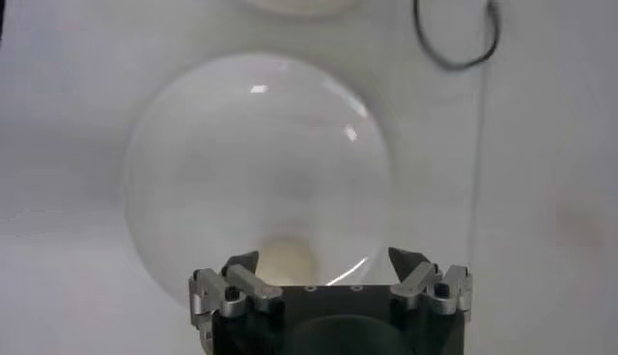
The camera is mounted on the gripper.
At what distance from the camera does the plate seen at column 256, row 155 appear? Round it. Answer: 38 cm
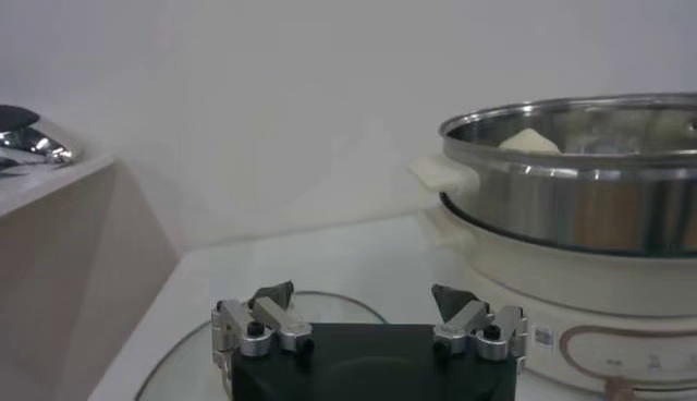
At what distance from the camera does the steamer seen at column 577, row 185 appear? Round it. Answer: 25 cm
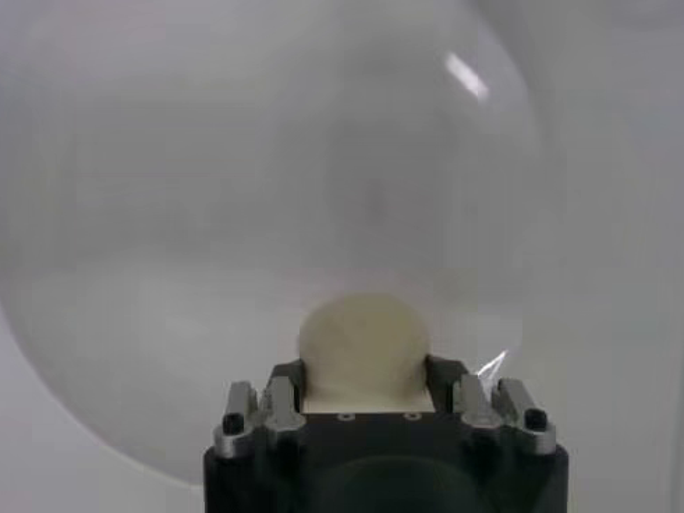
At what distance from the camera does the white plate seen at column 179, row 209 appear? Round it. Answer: 26 cm
